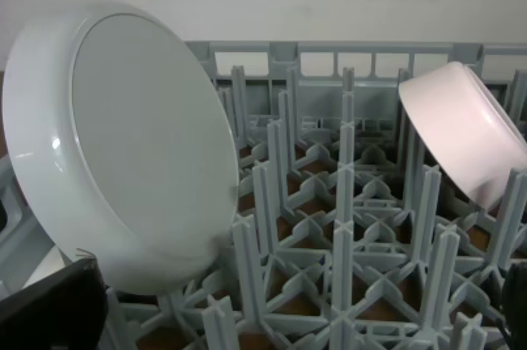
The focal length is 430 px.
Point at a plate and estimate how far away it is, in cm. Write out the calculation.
Position in the image: (126, 148)
Edge pixels: (73, 10), (170, 288)
Size in pixels = sqrt((170 - 73)**2 + (288 - 10)**2) = 294 px
Real size ~ 15.6 cm
Distance from the camera = focal length * real size / size in pixels = 430 * 15.6 / 294 = 22.8 cm
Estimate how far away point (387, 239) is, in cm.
32.0
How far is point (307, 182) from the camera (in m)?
0.367
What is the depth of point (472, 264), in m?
0.296
